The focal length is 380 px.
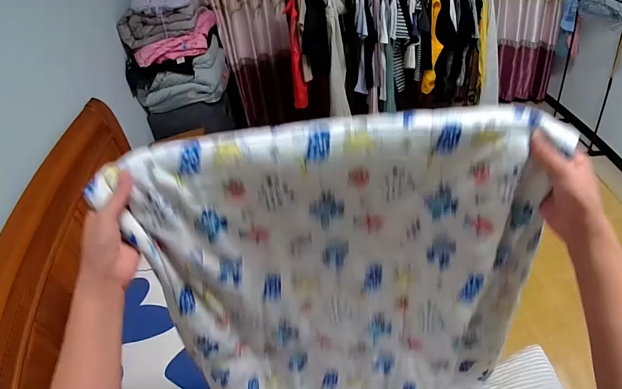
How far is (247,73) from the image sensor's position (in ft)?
8.529

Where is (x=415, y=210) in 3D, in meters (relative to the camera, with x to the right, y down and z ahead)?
(0.119, 0.017, 0.423)

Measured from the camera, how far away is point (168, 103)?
2.056 m

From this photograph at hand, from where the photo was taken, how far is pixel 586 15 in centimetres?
205.6

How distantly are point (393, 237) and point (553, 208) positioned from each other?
0.628ft

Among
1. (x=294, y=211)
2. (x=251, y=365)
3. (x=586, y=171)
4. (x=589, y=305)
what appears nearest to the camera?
(x=589, y=305)

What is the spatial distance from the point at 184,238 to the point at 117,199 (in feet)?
0.300

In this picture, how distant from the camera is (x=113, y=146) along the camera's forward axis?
1463 mm

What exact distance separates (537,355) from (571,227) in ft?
2.250

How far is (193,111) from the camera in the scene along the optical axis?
6.990 feet

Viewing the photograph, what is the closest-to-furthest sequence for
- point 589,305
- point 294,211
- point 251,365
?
1. point 589,305
2. point 294,211
3. point 251,365

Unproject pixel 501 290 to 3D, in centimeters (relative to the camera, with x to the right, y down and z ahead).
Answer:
(28.4, 13.9, 49.9)

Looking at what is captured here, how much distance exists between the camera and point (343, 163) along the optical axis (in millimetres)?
396

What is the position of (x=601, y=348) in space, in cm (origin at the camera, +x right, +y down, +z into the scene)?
(27.0, 13.5, 25.3)

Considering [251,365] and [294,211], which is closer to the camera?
[294,211]

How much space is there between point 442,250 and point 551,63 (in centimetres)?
318.1

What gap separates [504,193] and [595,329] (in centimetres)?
17.4

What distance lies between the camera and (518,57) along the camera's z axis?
2.744 meters

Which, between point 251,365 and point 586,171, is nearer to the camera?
point 586,171

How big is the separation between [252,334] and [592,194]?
18.06 inches

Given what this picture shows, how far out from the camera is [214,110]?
218.6cm

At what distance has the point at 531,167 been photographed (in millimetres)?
360
